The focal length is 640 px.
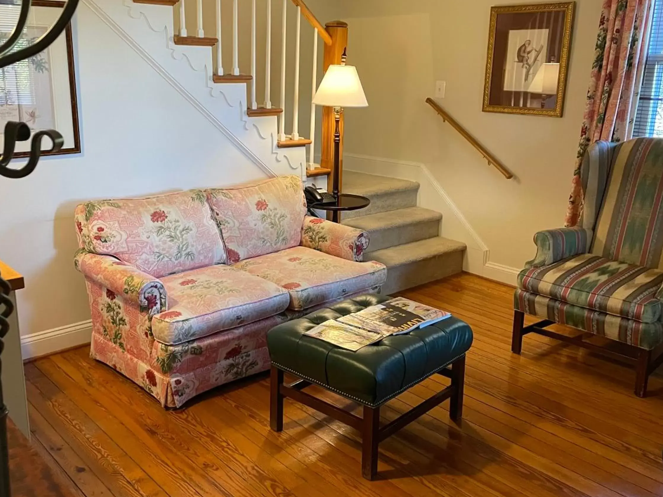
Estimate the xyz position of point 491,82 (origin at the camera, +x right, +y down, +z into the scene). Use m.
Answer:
(1.12, -1.16, 4.55)

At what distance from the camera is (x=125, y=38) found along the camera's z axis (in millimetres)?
3279

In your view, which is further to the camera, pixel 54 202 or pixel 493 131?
pixel 493 131

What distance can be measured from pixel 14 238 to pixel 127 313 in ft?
2.36

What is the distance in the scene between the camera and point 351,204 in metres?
4.20

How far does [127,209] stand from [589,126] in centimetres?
277

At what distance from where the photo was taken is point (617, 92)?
3.83 m

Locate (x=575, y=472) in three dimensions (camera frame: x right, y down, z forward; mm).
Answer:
(952, 878, 2559)

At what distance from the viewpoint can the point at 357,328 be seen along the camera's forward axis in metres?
2.61

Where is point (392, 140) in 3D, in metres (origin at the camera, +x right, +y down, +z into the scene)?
(0.50, -0.89, 5.35)

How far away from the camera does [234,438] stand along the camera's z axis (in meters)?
2.68

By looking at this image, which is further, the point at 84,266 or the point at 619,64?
the point at 619,64

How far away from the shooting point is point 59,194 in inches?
128

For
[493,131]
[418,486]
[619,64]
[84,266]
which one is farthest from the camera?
[493,131]

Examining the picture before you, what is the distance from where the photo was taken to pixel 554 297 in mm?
3334

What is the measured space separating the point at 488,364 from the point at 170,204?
1885 millimetres

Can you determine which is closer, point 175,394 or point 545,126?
point 175,394

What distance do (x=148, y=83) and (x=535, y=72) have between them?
2.52 metres

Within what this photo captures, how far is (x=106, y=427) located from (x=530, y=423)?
186 centimetres

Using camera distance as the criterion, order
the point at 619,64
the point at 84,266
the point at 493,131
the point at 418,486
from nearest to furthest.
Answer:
the point at 418,486
the point at 84,266
the point at 619,64
the point at 493,131

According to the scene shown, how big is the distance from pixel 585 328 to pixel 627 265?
55cm

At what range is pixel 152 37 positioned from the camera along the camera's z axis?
3.37m

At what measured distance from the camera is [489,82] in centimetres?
455
